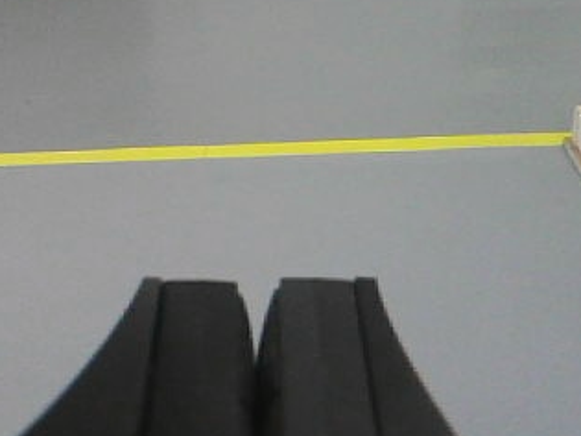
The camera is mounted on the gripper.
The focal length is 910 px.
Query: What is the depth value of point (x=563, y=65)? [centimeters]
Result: 219.2 centimeters.
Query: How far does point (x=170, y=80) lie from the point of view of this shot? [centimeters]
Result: 223.0 centimeters.
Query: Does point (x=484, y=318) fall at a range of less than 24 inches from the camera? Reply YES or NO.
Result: NO.
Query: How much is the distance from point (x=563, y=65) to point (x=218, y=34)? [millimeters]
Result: 899 millimeters.
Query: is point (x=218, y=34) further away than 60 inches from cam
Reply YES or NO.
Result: YES.
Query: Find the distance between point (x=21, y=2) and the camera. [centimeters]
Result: 271.6 centimeters.
